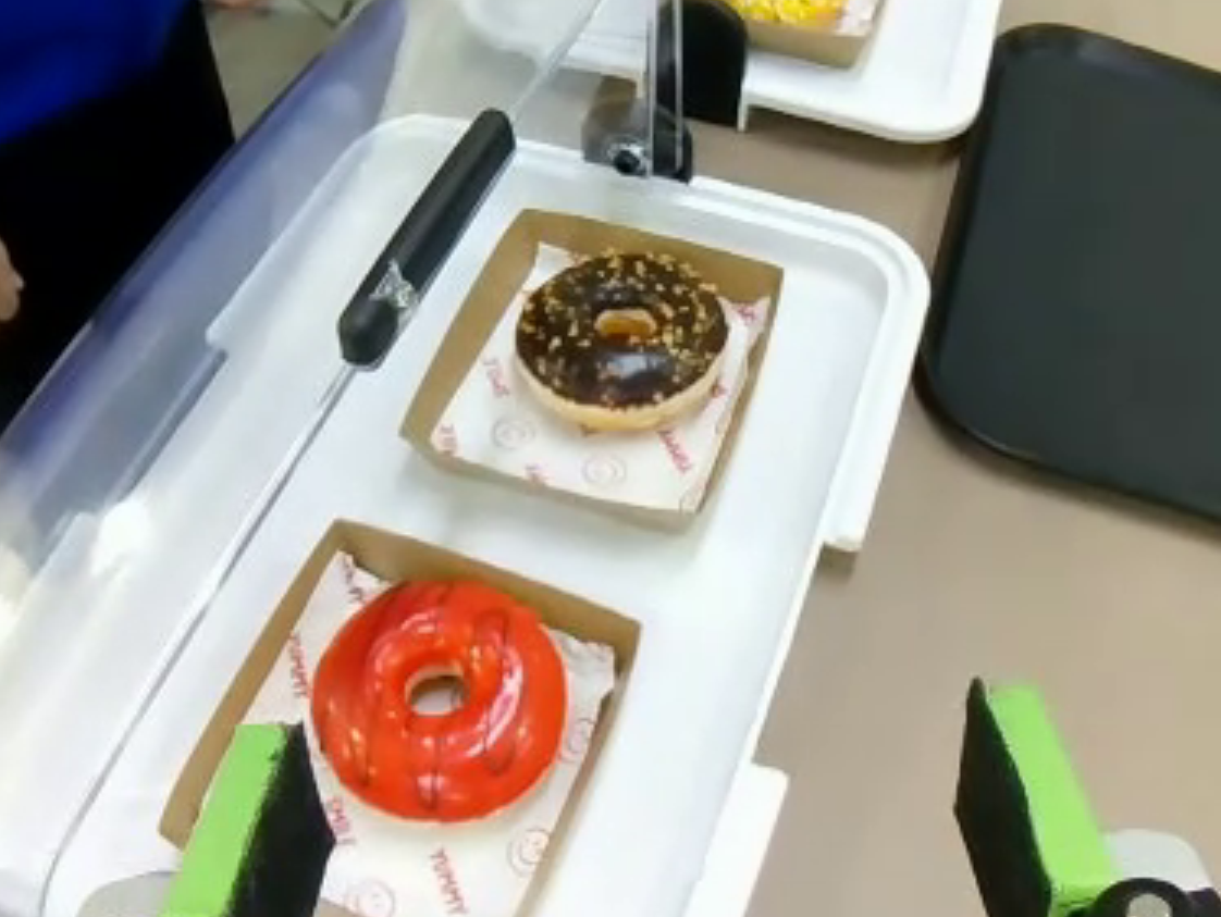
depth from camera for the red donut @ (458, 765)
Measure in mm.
389 millimeters
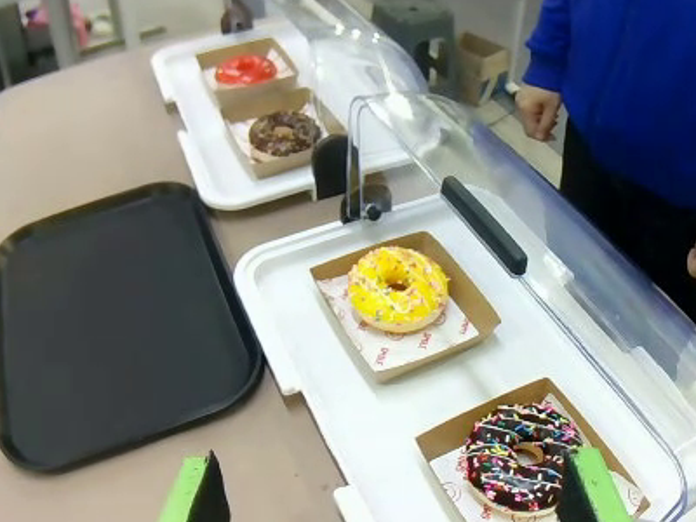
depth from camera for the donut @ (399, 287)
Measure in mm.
590 millimeters
